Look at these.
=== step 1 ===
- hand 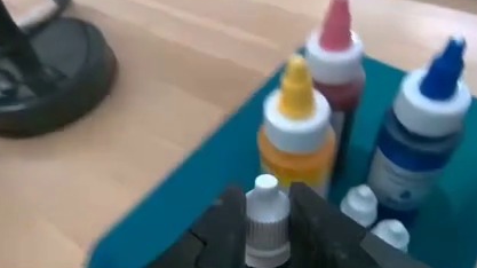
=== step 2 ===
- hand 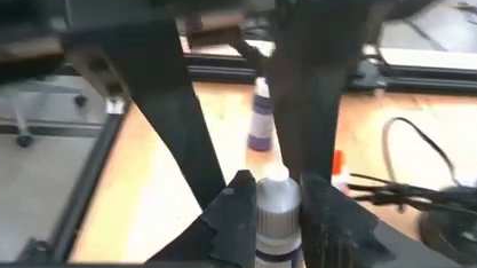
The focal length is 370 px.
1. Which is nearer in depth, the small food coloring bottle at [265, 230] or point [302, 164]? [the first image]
small food coloring bottle at [265, 230]
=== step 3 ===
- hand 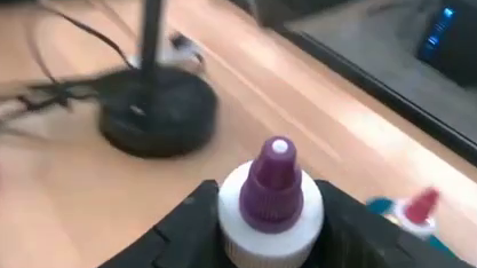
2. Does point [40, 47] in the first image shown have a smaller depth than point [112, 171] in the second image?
yes
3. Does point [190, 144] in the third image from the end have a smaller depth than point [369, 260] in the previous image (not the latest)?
no
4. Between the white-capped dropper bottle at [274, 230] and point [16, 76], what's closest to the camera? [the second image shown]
white-capped dropper bottle at [274, 230]
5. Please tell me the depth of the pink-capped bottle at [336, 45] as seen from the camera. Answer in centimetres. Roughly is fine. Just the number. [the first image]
17
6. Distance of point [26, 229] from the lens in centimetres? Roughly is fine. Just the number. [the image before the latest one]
133
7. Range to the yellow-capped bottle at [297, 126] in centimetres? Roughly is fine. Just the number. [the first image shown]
15
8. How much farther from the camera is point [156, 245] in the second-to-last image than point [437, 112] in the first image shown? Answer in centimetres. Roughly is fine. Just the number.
22
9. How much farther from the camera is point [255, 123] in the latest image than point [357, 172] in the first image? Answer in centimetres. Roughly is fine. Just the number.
19
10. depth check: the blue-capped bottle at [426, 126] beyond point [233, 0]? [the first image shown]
no
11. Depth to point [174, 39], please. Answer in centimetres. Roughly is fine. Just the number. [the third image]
50
